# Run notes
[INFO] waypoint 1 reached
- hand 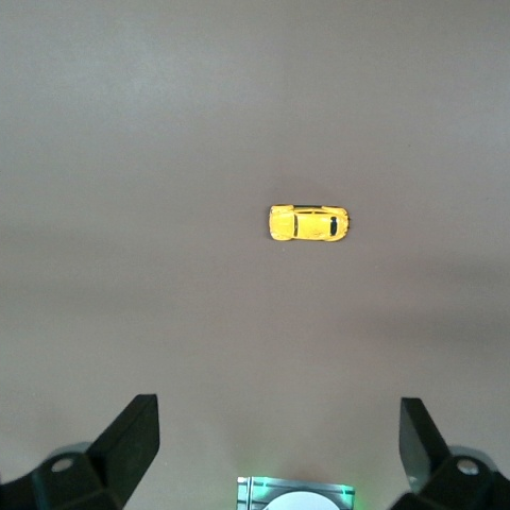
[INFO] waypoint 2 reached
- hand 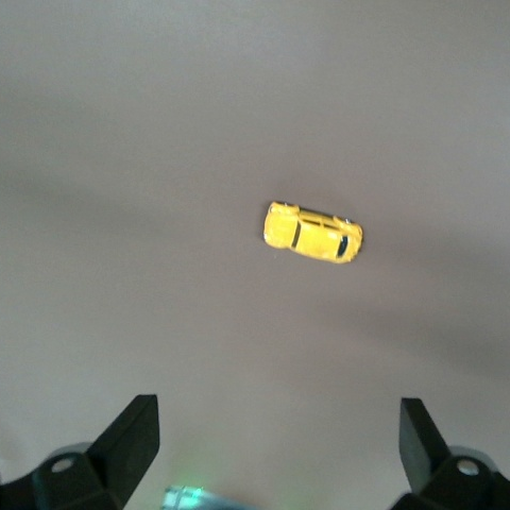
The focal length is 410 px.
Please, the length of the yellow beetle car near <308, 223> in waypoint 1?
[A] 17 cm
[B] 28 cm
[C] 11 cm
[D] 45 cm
C
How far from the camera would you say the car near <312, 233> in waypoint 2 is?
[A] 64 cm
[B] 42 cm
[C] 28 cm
B
